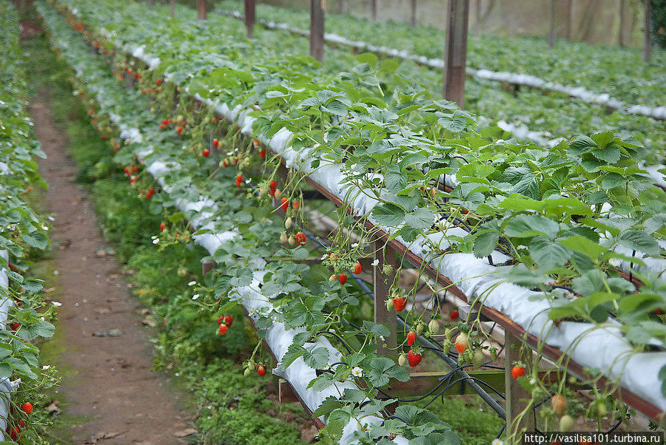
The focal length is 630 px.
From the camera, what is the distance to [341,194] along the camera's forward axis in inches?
114

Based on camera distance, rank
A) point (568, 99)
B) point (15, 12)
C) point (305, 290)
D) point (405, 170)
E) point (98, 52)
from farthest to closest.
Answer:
point (15, 12) > point (98, 52) > point (568, 99) > point (305, 290) > point (405, 170)

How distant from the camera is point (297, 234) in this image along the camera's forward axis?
132 inches

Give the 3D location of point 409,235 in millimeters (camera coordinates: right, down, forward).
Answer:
(270, 46, 2227)

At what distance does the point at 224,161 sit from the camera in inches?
166

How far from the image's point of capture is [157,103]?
707cm

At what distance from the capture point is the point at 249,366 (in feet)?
10.6

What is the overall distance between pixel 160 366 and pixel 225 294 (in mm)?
910

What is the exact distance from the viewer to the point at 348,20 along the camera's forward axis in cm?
2227

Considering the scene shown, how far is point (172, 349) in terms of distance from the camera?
4426mm

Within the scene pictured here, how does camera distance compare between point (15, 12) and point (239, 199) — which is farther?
point (15, 12)

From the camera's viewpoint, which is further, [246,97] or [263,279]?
[246,97]

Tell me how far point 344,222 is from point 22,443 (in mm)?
1628

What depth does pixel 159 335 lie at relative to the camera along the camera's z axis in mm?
4613

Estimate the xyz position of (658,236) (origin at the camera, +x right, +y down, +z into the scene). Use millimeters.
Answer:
(1091, 46, 2111)

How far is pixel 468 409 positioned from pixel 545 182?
2089 millimetres

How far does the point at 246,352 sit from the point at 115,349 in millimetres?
931

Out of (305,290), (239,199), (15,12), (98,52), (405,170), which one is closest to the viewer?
(405,170)

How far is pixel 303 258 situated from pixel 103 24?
8265 millimetres

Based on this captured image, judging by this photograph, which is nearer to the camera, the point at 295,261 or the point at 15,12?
the point at 295,261

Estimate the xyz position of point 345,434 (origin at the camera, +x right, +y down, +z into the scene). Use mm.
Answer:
(50, 814, 2422)

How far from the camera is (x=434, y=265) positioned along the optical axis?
221cm

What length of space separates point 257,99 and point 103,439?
223cm
